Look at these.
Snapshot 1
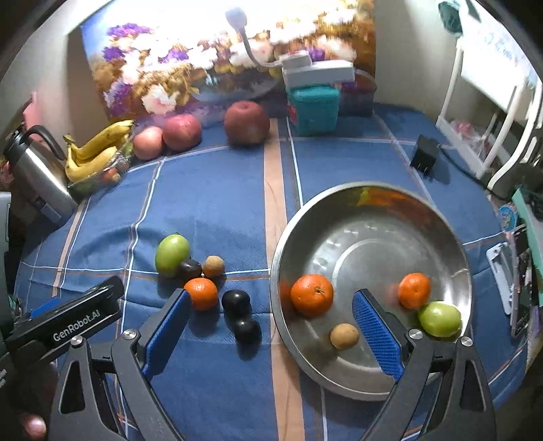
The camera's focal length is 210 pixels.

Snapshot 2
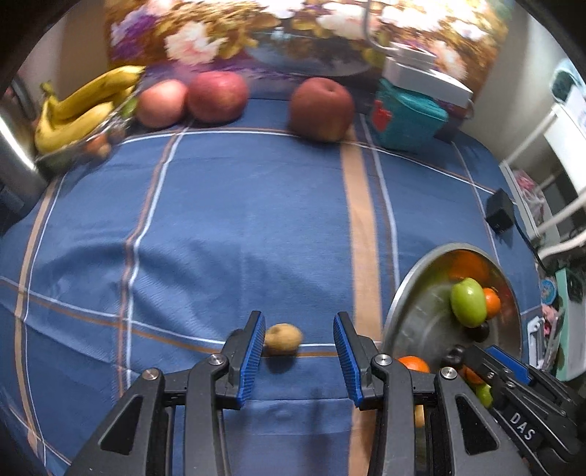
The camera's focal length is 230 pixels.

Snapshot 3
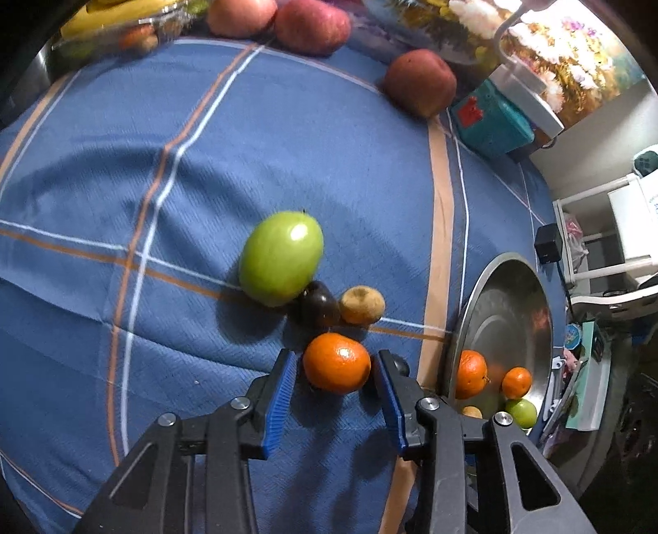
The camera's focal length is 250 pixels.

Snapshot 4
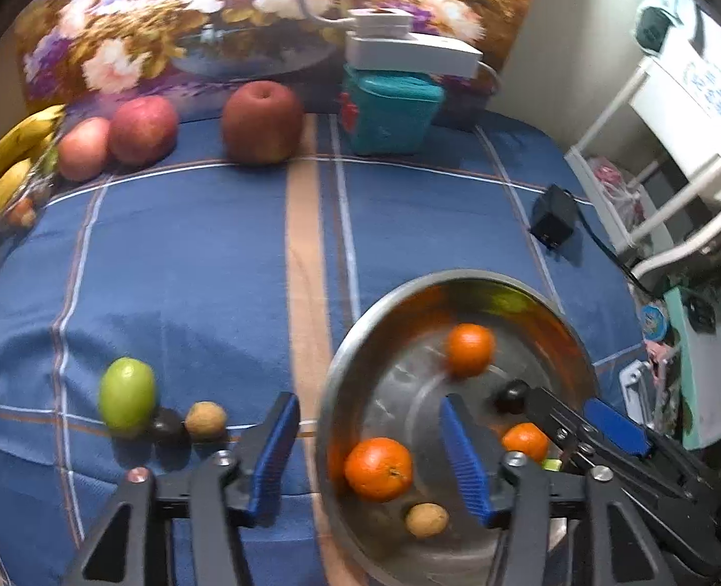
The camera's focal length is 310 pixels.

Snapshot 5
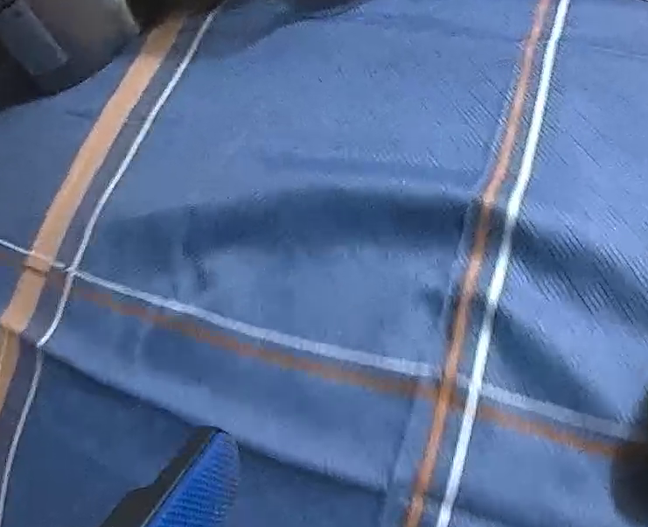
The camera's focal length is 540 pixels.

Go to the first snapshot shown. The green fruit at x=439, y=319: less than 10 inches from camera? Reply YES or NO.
YES
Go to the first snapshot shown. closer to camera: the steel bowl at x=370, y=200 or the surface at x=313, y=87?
Looks like the steel bowl at x=370, y=200.
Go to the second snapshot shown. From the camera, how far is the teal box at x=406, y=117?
Approximately 8.2 inches.
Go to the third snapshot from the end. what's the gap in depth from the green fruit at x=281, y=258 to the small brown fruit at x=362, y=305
By about 1.1 inches.
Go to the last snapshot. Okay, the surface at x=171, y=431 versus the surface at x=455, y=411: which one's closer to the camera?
The nearer one is the surface at x=455, y=411.
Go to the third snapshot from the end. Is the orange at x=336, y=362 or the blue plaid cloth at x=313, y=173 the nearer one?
The orange.
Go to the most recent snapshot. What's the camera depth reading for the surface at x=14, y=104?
Its depth is about 13.9 inches.
